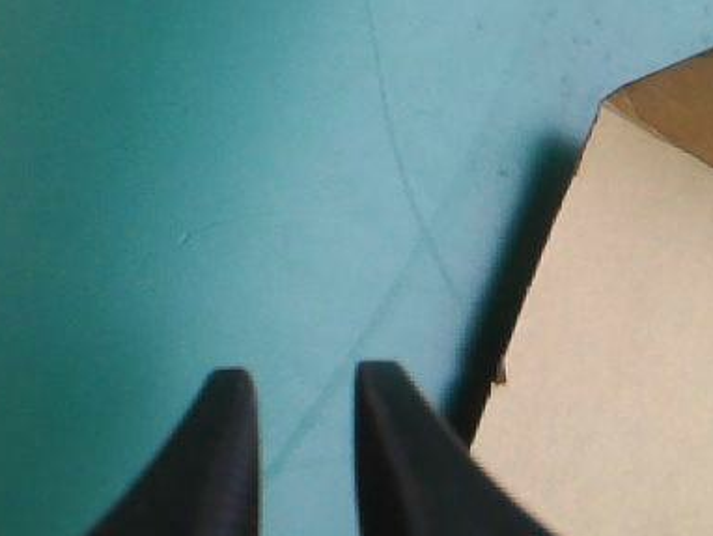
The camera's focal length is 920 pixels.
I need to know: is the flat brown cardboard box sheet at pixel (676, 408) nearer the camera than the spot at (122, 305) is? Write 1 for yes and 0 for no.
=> 0
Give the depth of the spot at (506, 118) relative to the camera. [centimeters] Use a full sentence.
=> The spot at (506, 118) appears at a camera distance of 31.3 cm.
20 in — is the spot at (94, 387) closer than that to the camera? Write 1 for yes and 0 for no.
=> 1
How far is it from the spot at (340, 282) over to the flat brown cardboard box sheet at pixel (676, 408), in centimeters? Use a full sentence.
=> As the crow flies, the spot at (340, 282) to the flat brown cardboard box sheet at pixel (676, 408) is 12.1 cm.
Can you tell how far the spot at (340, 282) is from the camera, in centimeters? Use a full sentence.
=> The z-distance from the camera to the spot at (340, 282) is 29.2 cm.
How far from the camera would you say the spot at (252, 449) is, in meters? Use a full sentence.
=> From where the picture was taken, the spot at (252, 449) is about 0.103 m away.
